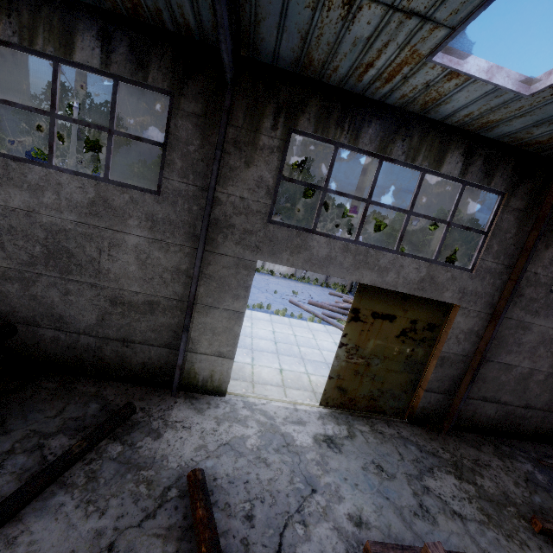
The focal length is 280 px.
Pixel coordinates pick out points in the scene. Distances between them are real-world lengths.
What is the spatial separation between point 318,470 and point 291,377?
3496mm

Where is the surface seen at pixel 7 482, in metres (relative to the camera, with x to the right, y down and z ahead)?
(-4.30, 3.29, 4.41)

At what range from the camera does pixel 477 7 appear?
11.5 ft

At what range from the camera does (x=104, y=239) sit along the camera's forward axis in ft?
20.3

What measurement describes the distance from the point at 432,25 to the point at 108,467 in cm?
883

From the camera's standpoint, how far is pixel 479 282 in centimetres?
734

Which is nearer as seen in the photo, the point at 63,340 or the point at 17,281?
the point at 17,281

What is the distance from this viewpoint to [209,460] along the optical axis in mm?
5637

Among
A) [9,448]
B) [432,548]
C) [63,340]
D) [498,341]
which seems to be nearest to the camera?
[432,548]

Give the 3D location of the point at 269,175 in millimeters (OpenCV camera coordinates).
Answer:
(-164, -2243, 6160)

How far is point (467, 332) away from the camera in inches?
303

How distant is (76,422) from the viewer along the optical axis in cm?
573

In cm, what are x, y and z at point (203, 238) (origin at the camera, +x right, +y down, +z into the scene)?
(-162, -85, 612)

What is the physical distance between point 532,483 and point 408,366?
13.4 ft

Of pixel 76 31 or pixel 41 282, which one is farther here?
pixel 41 282

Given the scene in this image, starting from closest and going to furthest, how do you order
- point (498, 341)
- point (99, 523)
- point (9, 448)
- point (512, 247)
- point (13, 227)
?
point (99, 523)
point (9, 448)
point (13, 227)
point (512, 247)
point (498, 341)

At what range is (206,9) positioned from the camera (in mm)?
4598

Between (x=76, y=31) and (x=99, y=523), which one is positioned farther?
(x=76, y=31)

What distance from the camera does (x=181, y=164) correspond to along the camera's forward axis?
19.5 feet

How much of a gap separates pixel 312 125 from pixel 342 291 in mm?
18039

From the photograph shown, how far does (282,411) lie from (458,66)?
27.0 ft

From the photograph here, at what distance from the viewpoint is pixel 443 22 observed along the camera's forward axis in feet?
12.5

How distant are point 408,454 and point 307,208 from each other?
20.1m
